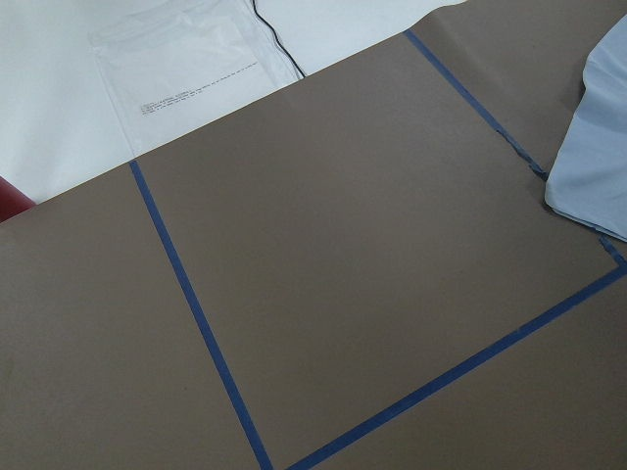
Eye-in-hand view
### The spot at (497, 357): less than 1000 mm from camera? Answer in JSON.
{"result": true}

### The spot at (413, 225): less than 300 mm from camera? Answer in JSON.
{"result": false}

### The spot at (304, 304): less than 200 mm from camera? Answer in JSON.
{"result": false}

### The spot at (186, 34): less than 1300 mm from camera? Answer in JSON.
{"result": true}

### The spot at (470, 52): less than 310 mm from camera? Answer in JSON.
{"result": false}

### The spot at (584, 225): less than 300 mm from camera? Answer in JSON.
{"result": false}

